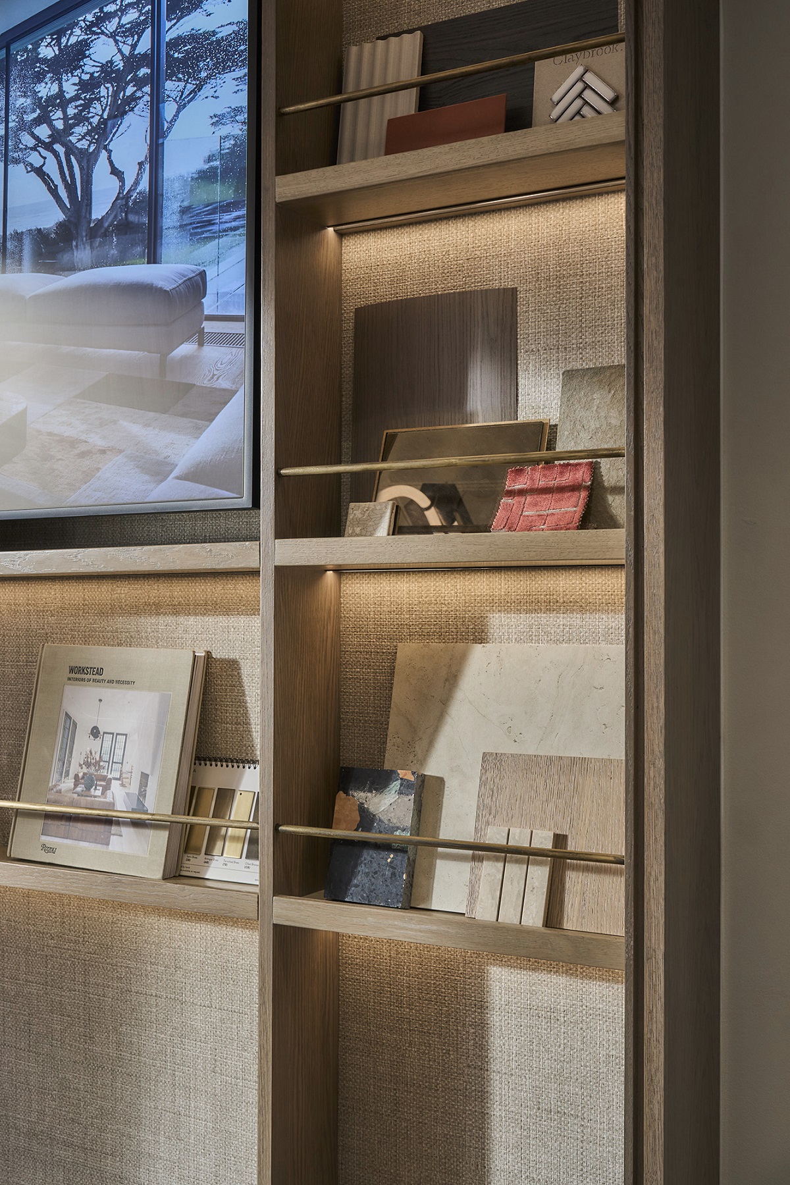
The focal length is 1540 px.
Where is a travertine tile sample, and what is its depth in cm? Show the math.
Pixel: (494, 722)
Endpoints: (413, 885), (619, 646)
Span in pixels = sqrt((619 - 413)^2 + (885 - 646)^2) = 316 px
True span ≈ 40.6 cm
Depth = focal length * true span / span in pixels = 1540 * 40.6 / 316 = 197.9 cm
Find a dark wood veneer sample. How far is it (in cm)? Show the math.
Pixel: (430, 367)
Endpoints: (352, 428), (515, 302)
Span in pixels = sqrt((515 - 352)^2 + (428 - 302)^2) = 206 px
True span ≈ 27.6 cm
Depth = focal length * true span / span in pixels = 1540 * 27.6 / 206 = 206.3 cm
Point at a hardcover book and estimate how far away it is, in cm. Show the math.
Pixel: (108, 758)
Endpoints: (84, 866), (134, 648)
Span in pixels = sqrt((134 - 84)^2 + (866 - 648)^2) = 224 px
True span ≈ 31.9 cm
Depth = focal length * true span / span in pixels = 1540 * 31.9 / 224 = 219.3 cm
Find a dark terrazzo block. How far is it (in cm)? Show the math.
Pixel: (383, 817)
Endpoints: (366, 904), (384, 769)
Span in pixels = sqrt((384 - 366)^2 + (904 - 769)^2) = 136 px
True span ≈ 17.4 cm
Depth = focal length * true span / span in pixels = 1540 * 17.4 / 136 = 197.0 cm
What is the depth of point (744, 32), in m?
2.01
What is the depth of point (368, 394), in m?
2.10
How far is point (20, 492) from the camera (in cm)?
227.3
